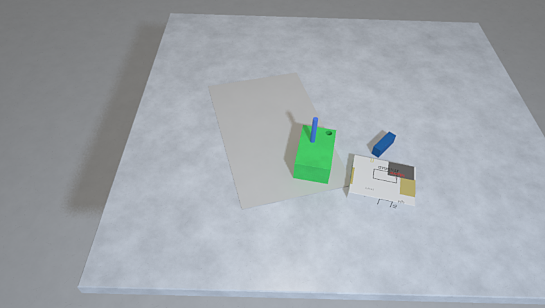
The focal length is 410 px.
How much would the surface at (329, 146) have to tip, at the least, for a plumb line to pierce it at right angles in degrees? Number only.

0

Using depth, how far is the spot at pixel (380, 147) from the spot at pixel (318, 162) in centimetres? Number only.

15.4

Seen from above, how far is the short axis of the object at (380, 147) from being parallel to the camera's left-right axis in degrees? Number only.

41

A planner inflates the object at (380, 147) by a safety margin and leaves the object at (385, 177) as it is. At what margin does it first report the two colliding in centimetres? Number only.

2.2

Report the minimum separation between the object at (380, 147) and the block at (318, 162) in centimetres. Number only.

8.1

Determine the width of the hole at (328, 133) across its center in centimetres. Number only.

1.3

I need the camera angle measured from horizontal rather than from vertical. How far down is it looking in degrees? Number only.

49

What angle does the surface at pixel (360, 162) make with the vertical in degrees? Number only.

90

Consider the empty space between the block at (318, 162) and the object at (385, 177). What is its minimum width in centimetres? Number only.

4.1

